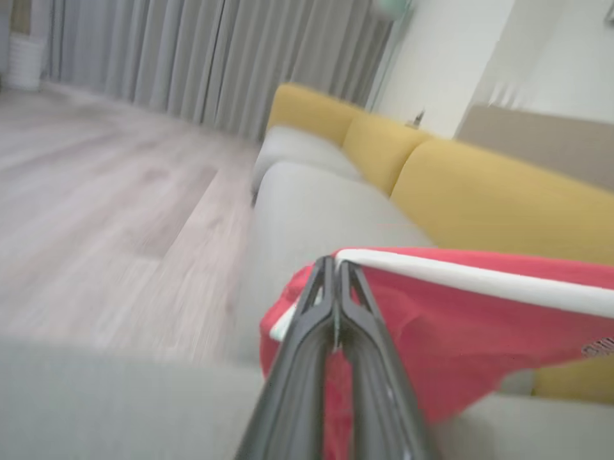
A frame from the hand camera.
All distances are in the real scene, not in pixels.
> How long would a straight line from point (x=85, y=48) to point (x=339, y=124) be? Tell me briefly.
Point (x=85, y=48) and point (x=339, y=124) are 2.43m apart.
> I'd like the distance from the camera to point (x=85, y=48). Tell me briefly.
The distance between the lens and point (x=85, y=48) is 2.98m.
> What distance is there between point (x=249, y=73) and point (x=316, y=199)? Tell me briefly.
The distance from point (x=249, y=73) to point (x=316, y=199) is 2.75m.
> Tell me how far into the scene point (x=339, y=124) sits, measured from the camera. Tell me briefly.
Point (x=339, y=124) is at a depth of 2.63m.
